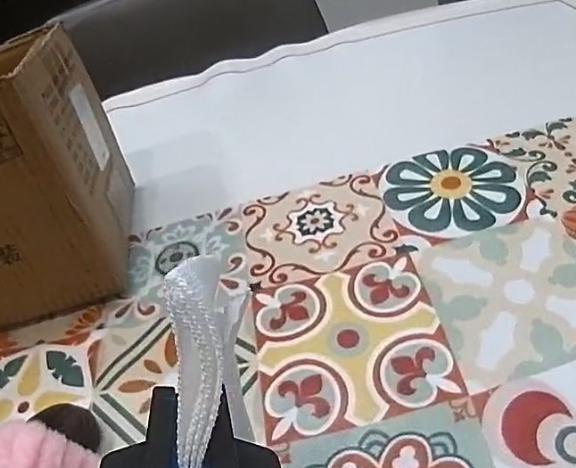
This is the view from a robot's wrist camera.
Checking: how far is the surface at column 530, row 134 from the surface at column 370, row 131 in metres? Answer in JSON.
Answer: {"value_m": 0.123}
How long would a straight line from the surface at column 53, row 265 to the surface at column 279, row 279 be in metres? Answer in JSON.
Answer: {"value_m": 0.131}
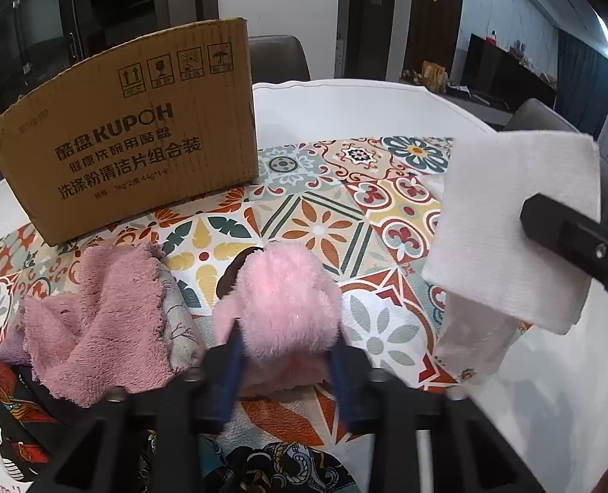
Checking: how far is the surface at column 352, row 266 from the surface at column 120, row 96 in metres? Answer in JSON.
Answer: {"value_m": 0.208}
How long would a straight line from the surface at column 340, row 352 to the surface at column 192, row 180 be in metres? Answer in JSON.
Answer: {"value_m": 0.187}
